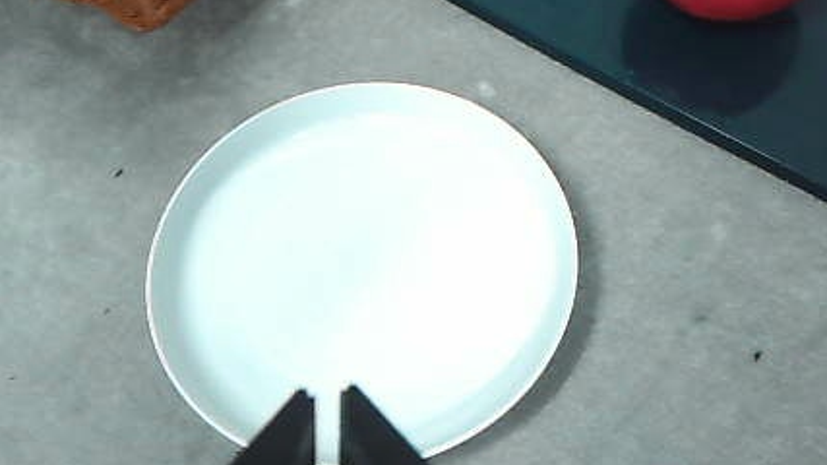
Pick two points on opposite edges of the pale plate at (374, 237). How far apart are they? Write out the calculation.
Real size ≈ 18.3 cm
Opposite edges: (148, 304), (574, 243)
Size in the image = sqrt((574 - 148)^2 + (304 - 243)^2) = 430 px
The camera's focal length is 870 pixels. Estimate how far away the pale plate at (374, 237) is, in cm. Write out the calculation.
Depth = focal length * real size / size in the image = 870 * 18.3 / 430 = 37.0 cm
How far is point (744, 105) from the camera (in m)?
0.39
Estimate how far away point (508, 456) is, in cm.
33.7
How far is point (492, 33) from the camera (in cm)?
44.6
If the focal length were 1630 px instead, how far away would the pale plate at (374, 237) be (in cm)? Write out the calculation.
Depth = focal length * real size / size in the image = 1630 * 18.3 / 430 = 69.4 cm
